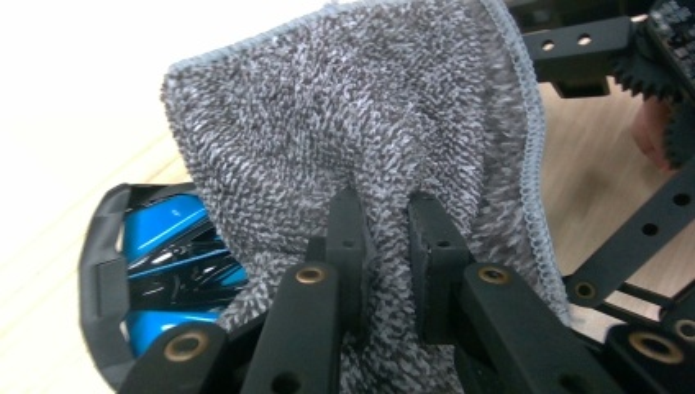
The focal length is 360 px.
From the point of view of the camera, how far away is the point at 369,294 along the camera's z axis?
0.09 m

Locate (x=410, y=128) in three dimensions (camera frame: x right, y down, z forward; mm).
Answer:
(18, -19, 100)

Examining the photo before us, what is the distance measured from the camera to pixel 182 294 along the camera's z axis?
0.416 ft

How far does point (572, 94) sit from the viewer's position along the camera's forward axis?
5.80 inches

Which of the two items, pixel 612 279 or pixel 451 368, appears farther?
pixel 612 279

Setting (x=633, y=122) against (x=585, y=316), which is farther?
(x=633, y=122)

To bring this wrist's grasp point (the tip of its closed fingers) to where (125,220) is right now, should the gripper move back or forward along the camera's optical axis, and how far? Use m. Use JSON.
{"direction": "forward", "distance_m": 0.021}

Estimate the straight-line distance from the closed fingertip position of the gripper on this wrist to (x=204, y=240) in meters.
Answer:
0.07

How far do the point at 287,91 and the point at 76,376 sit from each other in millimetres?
133

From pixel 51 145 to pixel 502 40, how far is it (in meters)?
0.20

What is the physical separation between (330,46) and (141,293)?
0.348ft

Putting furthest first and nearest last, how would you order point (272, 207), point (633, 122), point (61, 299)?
point (633, 122)
point (61, 299)
point (272, 207)

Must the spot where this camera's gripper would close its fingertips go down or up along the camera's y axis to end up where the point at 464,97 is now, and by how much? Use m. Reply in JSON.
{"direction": "up", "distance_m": 0.036}

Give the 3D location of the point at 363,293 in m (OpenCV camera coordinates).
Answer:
(0.003, 0.021, 0.078)

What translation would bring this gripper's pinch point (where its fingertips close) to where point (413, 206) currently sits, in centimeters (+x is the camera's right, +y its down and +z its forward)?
(0.7, -0.5, -2.4)

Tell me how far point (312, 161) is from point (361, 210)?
0.071 ft

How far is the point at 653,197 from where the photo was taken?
0.325 ft

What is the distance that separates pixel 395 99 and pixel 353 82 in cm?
1.3

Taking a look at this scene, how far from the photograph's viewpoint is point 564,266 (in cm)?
15.1

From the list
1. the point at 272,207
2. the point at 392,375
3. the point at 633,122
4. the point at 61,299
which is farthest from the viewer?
the point at 633,122

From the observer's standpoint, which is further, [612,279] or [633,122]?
[633,122]

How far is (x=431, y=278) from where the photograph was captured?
0.07 meters

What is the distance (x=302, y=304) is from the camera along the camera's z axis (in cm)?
6.2

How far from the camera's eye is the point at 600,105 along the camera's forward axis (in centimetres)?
17.8

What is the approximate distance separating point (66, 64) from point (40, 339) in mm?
133

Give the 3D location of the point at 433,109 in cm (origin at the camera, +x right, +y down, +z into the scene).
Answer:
(2.5, -2.5, 10.2)

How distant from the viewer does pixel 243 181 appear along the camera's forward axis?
98 mm
